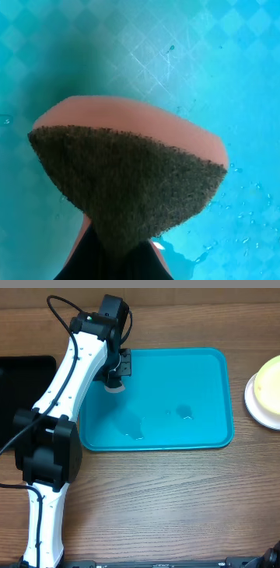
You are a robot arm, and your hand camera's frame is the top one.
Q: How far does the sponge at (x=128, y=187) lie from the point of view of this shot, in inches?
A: 3 inches.
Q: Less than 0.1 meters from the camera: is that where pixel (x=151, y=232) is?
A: Yes
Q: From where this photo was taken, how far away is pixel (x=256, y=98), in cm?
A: Around 18 centimeters.
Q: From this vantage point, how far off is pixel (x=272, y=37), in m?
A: I'd say 0.17 meters.
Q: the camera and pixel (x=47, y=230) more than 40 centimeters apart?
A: No
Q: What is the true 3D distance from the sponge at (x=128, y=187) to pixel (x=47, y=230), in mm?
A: approx 144 millimeters
